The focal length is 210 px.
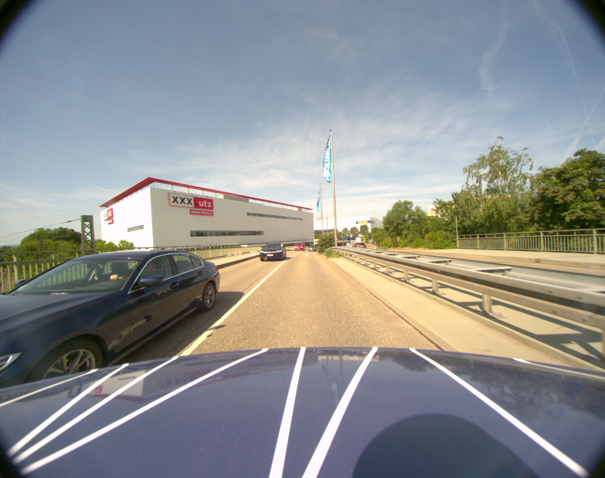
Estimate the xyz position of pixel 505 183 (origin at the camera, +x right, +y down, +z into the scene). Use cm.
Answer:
(1505, -429, 1582)

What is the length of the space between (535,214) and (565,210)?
1258 millimetres

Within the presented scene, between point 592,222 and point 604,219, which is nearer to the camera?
point 604,219

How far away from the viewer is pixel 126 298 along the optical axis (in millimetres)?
2829

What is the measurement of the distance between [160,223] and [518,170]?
87.0 metres

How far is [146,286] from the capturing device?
3.52 metres

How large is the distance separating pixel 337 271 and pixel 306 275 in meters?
1.77

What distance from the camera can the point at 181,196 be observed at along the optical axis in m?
79.2

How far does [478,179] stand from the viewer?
15.8 m

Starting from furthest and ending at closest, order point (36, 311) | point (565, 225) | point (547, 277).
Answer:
point (565, 225) > point (547, 277) > point (36, 311)

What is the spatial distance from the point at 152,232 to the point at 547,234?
290 feet

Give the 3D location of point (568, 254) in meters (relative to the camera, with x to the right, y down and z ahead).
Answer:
(14.12, 0.72, 11.34)

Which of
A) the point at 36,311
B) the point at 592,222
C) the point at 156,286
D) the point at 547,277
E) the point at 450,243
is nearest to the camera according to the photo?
the point at 36,311

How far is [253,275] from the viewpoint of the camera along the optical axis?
10794 millimetres

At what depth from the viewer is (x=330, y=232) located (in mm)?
28417

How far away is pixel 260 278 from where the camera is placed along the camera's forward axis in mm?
9875

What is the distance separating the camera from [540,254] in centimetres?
1228

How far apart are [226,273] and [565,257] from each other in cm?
1714

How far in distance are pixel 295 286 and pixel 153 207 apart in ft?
270

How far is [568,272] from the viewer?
8027mm

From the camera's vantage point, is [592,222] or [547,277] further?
[592,222]

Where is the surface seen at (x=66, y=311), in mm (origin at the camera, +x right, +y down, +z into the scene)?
(-2727, 798, 2438)

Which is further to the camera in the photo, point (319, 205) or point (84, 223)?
point (319, 205)
